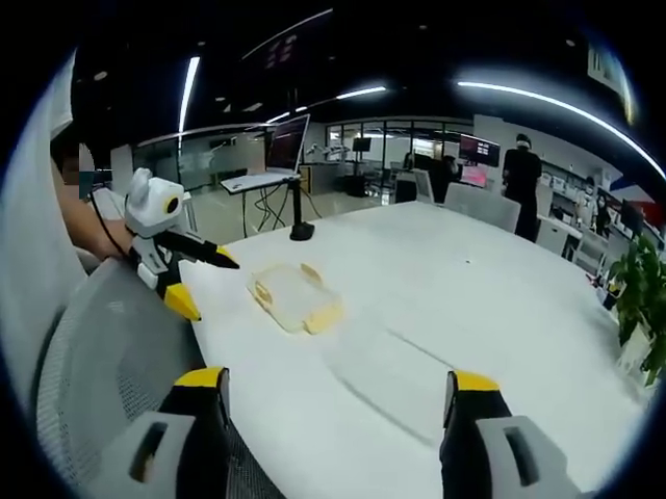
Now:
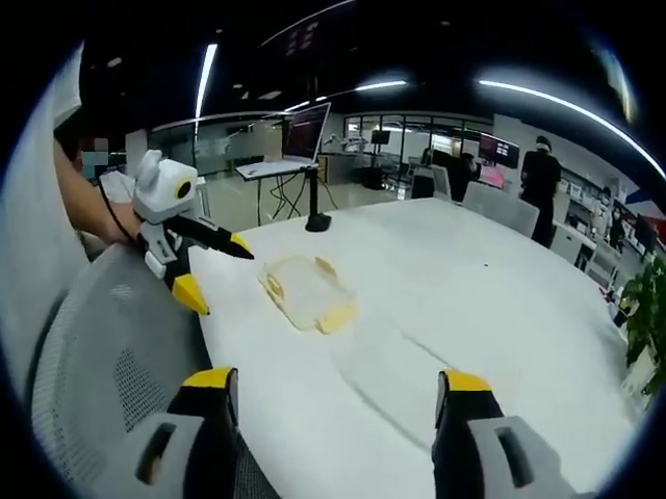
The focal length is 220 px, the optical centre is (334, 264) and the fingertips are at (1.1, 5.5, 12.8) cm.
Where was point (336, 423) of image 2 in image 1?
[329, 418]
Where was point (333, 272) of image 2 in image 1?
[317, 277]
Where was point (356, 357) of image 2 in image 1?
[343, 354]
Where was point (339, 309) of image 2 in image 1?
[325, 310]
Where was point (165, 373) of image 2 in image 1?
[163, 379]
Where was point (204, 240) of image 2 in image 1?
[192, 253]
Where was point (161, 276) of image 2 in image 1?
[154, 286]
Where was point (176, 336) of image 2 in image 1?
[170, 343]
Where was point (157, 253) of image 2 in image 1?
[149, 264]
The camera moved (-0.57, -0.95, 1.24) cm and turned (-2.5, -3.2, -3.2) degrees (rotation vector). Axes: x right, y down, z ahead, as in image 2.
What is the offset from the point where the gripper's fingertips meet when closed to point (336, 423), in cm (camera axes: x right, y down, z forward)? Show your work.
In image 1: (329, 418)
Lens distortion: too large to triangulate
Depth ≈ 17.5 cm
Right of the camera ≈ 0.2 cm
Down from the camera ≈ 15.7 cm
From the fingertips = (right, down, depth) − fingertips = (0.2, 15.7, 17.5) − (1.1, 5.5, 12.8) = (-0.9, 10.2, 4.7) cm
If I closed now, would that point be between the fingertips? no
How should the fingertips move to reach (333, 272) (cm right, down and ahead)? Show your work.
In image 1: (317, 277)
Lens distortion: small
Without the rotation = (317, 277) rotated by (2.5, 3.2, 3.2) degrees = (329, 267)
Parallax in y = 267 − 272 = -5 px, too small to triangulate
Depth ≈ 38.1 cm
Right of the camera = (x − centre x) × depth ÷ focal length = (333 − 334) × 38.1 ÷ 220 = -0.2 cm
Down from the camera = (y − centre y) × depth ÷ focal length = (272 − 264) × 38.1 ÷ 220 = 1.4 cm
From the fingertips = (right, down, depth) − fingertips = (-0.2, 1.4, 38.1) − (1.1, 5.5, 12.8) = (-1.3, -4.1, 25.3) cm
If I closed now, would that point be between the fingertips? no
